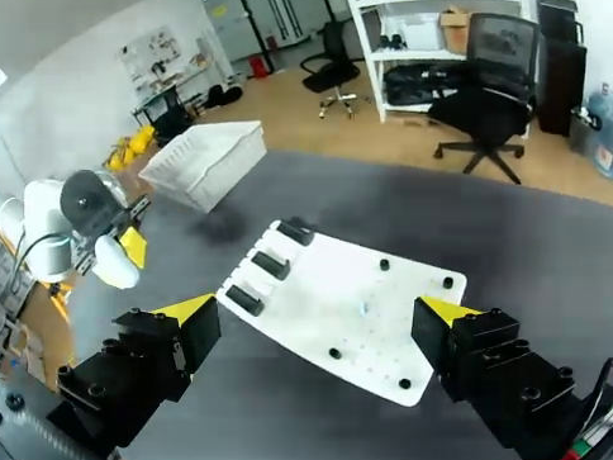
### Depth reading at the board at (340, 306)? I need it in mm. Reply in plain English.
The depth is 303 mm.

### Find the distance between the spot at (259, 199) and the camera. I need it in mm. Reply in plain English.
Depth: 509 mm.

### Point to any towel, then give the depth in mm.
I can't see the towel here.

